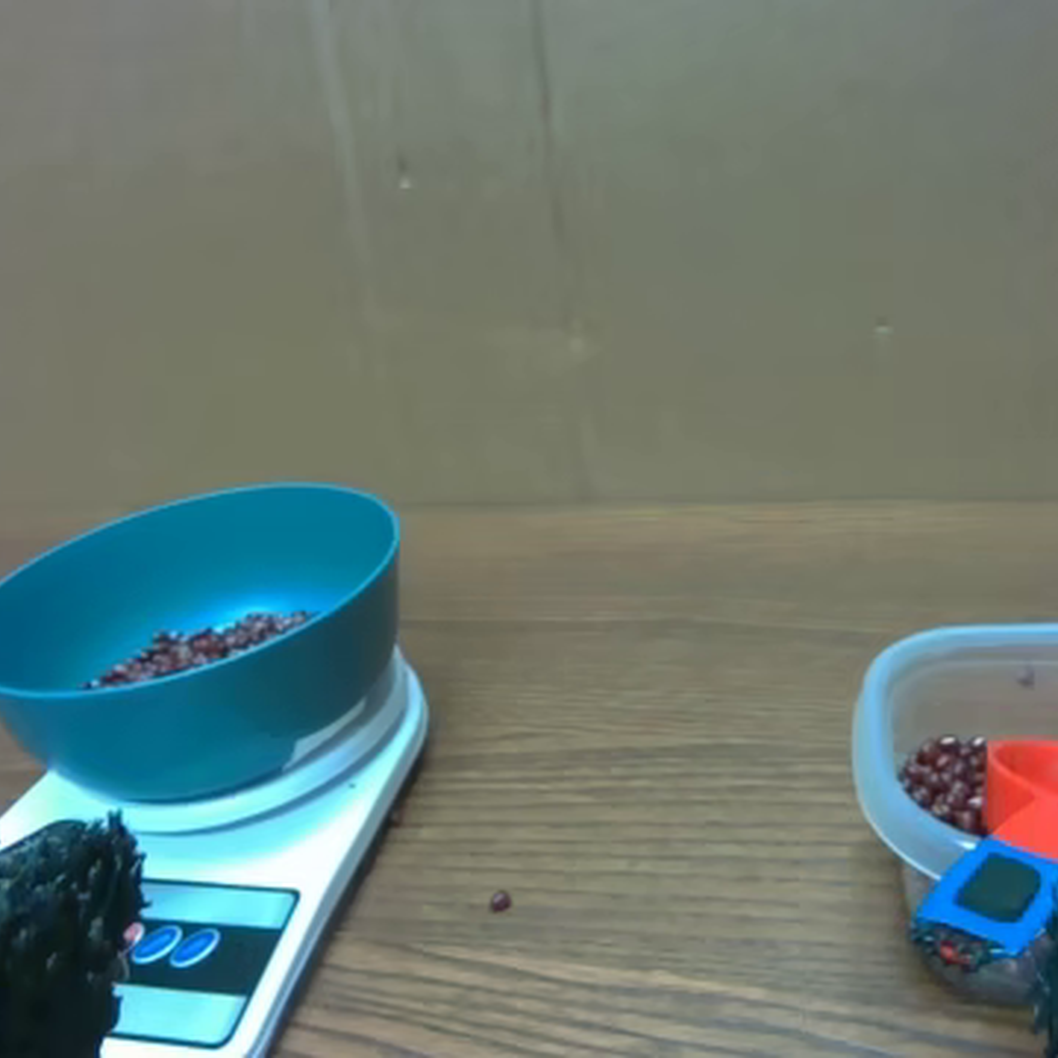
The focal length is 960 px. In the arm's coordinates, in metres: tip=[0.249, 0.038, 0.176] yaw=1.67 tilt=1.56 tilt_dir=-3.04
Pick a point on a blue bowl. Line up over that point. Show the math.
Blue bowl: pixel (280, 548)
Spot straight below the gripper: below the picture
Error right in the picture ≈ -0.168 m
Error up in the picture ≈ 0.333 m
Picture right, in the arm's axes = (cos(yaw), sin(yaw)) = (cos(1.67), sin(1.67)) = (-0.099, 0.995)
Picture up, in the arm's axes = (-sin(yaw), cos(yaw)) = (-0.995, -0.099)
Move = error right × picture right + error up × picture up = -0.168 × (-0.099, 0.995) + 0.333 × (-0.995, -0.099) = (-0.315, -0.200) m
Target = tip + move = (0.249, 0.038) + (-0.315, -0.200) = (-0.066, -0.162) m
Distance to move = √((-0.315)² + (-0.200)²) = 0.373 m
Lined up before the move (within 0.02 m)? 0.373 ≥ 0.02, so no
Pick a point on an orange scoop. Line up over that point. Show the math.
Orange scoop: pixel (1044, 812)
Spot straight below the gripper: below the picture
Error right in the picture ≈ 0.112 m
Error up in the picture ≈ 0.140 m
Picture right, in the arm's axes = (cos(yaw), sin(yaw)) = (cos(1.67), sin(1.67)) = (-0.099, 0.995)
Picture up, in the arm's axes = (-sin(yaw), cos(yaw)) = (-0.995, -0.099)
Move = error right × picture right + error up × picture up = 0.112 × (-0.099, 0.995) + 0.140 × (-0.995, -0.099) = (-0.150, 0.098) m
Target = tip + move = (0.249, 0.038) + (-0.150, 0.098) = (0.099, 0.136) m
Distance to move = √((-0.150)² + 0.098²) = 0.179 m
Lined up before the move (within 0.02 m)? 0.179 ≥ 0.02, so no
